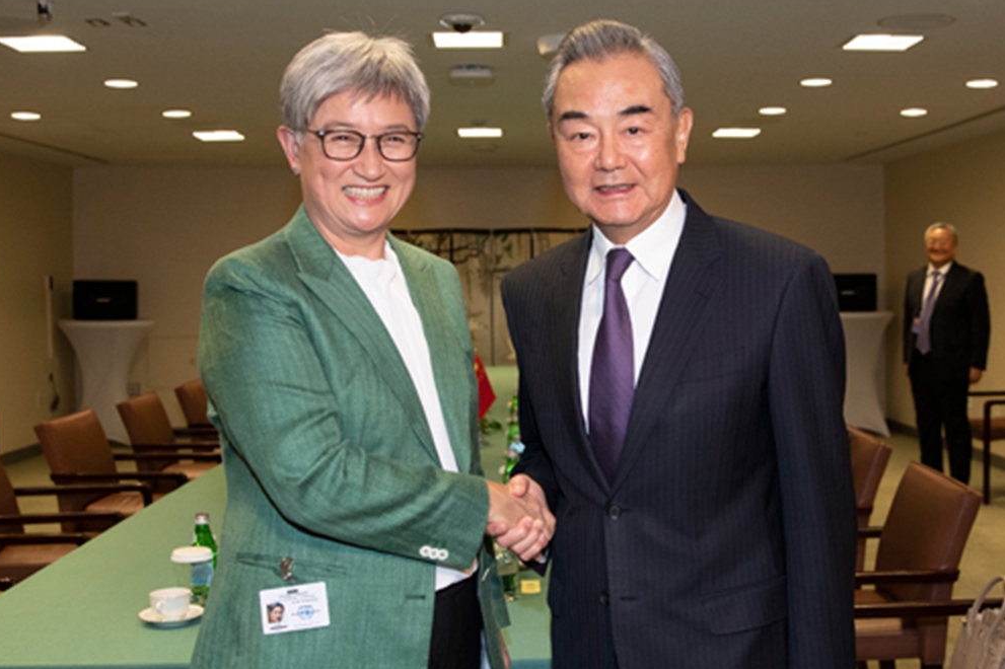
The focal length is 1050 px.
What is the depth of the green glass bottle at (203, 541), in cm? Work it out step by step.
Edges: (197, 512), (212, 566)
Real size ~ 14.2 cm
Size in pixels = sqrt((212 - 197)**2 + (566 - 512)**2) = 56 px
Distance from the camera = focal length * real size / size in pixels = 1050 * 14.2 / 56 = 266.2 cm
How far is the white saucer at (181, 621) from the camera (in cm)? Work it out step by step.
Edges: (138, 617), (203, 612)
Real size ~ 14.3 cm
Size in pixels = sqrt((203 - 138)**2 + (617 - 612)**2) = 65 px
Distance from the camera = focal length * real size / size in pixels = 1050 * 14.3 / 65 = 231.0 cm
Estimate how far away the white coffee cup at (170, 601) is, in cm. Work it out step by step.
Edges: (149, 601), (191, 601)
Real size ~ 9.1 cm
Size in pixels = 191 - 149 = 42 px
Distance from the camera = focal length * real size / size in pixels = 1050 * 9.1 / 42 = 227.5 cm
